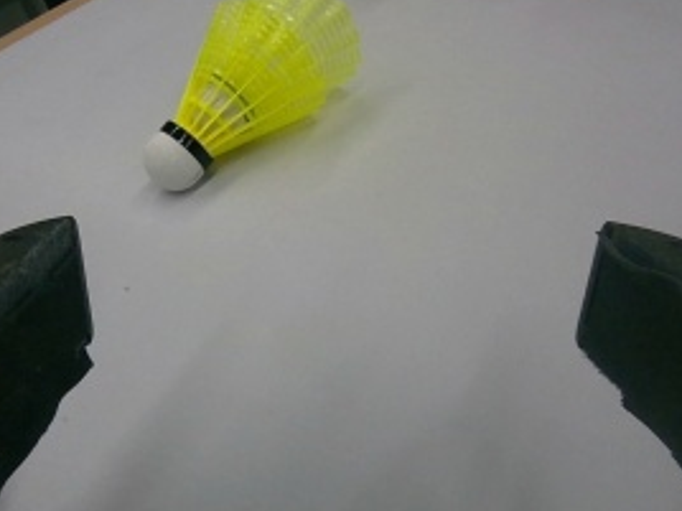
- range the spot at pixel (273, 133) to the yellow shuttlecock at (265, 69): 4 cm
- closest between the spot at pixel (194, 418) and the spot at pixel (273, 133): the spot at pixel (194, 418)
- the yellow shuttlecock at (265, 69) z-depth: 24 cm
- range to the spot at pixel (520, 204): 21 cm
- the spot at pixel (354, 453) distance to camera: 15 cm
